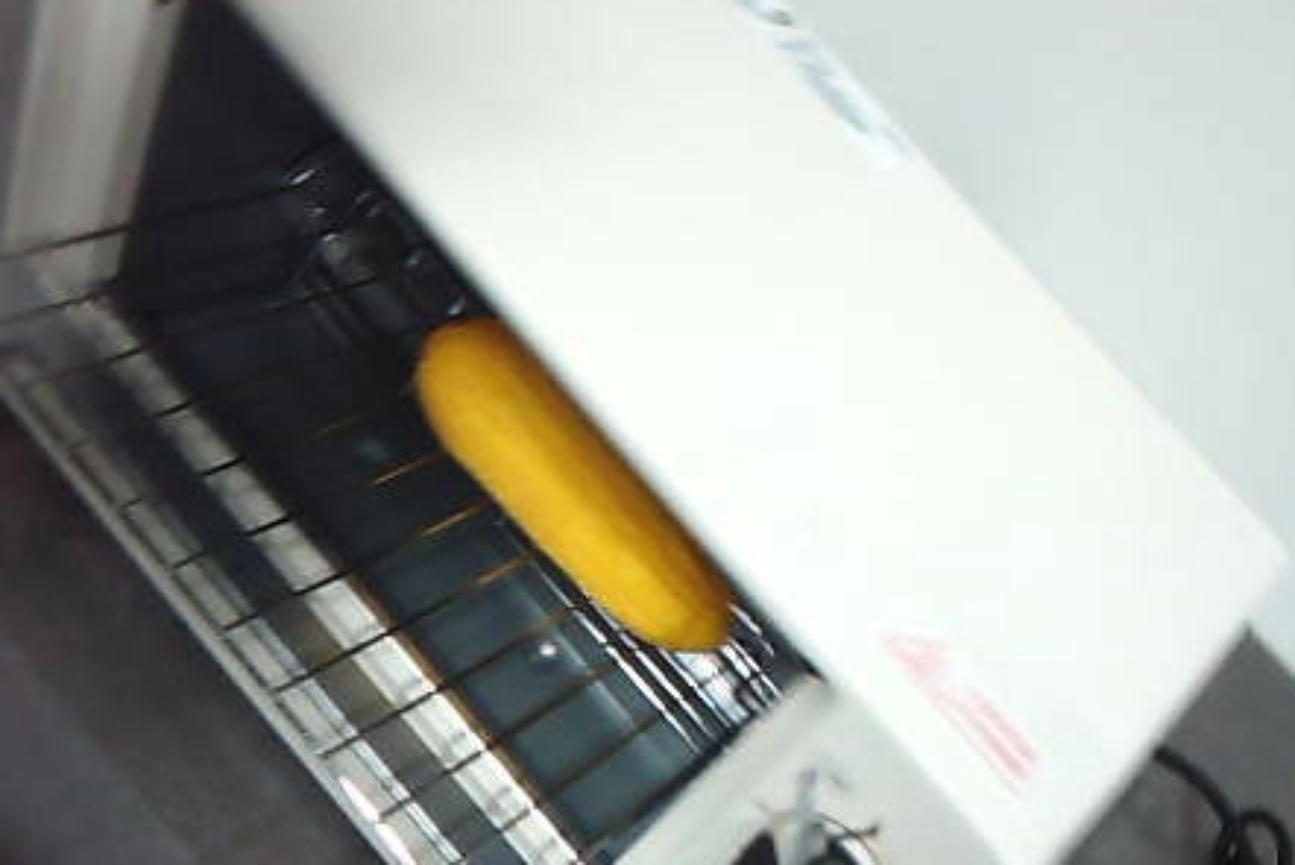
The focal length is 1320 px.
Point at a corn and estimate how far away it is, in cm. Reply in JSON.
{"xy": [569, 482], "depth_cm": 40.8}
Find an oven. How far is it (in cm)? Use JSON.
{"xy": [804, 294], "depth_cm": 37.3}
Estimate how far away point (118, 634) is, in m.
0.434
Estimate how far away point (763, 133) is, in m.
0.409
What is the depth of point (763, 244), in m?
0.376
